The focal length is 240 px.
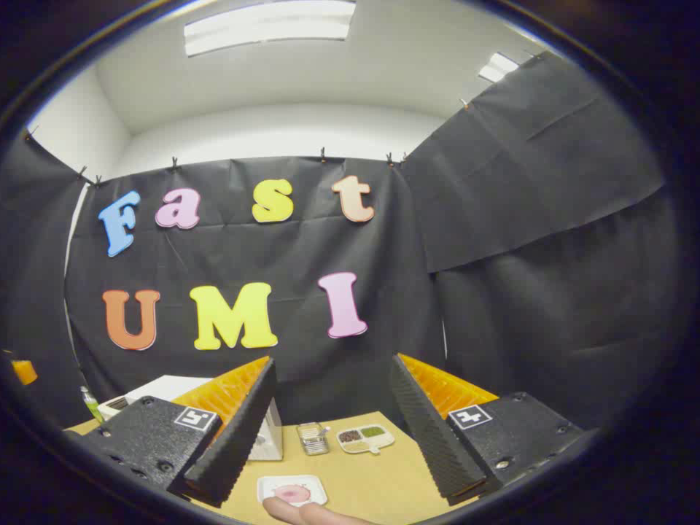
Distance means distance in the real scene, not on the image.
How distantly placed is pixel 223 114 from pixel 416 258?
1.702m

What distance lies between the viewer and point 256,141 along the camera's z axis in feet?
3.589

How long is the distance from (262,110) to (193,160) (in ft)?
2.549

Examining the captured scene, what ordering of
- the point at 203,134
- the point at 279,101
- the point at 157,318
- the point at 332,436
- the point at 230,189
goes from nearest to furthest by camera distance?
1. the point at 332,436
2. the point at 157,318
3. the point at 230,189
4. the point at 203,134
5. the point at 279,101

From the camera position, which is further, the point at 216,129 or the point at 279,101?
the point at 279,101

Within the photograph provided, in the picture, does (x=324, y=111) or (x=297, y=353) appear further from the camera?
(x=324, y=111)

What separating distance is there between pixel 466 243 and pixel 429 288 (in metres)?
0.279

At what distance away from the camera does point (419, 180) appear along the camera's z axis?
1.043 m

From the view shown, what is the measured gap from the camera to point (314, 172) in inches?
40.38

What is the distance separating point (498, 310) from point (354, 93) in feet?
6.417

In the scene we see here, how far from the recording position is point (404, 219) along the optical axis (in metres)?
1.059

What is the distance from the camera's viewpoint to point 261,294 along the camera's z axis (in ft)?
2.697

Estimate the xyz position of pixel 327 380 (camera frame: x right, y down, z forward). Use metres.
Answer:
(-0.074, 0.509, 0.781)

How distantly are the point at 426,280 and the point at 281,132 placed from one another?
1.240 m

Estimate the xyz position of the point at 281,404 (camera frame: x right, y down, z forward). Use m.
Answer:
(-0.244, 0.609, 0.699)

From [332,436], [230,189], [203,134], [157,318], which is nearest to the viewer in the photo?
[332,436]

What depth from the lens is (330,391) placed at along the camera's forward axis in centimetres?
76.8

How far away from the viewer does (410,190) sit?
1.103 metres

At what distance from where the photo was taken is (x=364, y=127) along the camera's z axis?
1355 millimetres

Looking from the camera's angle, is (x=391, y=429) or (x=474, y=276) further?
(x=474, y=276)

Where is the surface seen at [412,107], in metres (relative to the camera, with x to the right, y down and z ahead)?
(0.620, -1.597, 1.629)

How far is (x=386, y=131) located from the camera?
1.404 meters

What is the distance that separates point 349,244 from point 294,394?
2.370 ft
